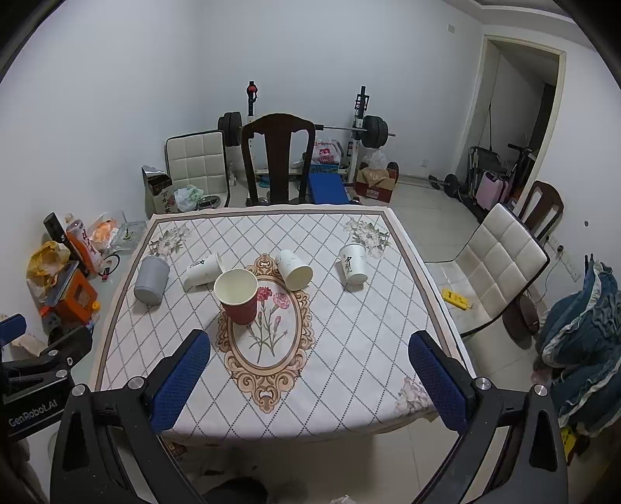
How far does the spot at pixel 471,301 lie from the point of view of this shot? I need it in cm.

98.4 cm.

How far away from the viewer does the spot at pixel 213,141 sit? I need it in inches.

51.1 in.

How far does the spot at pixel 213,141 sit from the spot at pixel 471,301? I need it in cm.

174.8 cm.

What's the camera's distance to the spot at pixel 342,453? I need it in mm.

854 mm.

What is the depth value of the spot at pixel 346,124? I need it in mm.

2252 mm.

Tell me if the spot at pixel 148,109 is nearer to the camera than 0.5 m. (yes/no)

No.

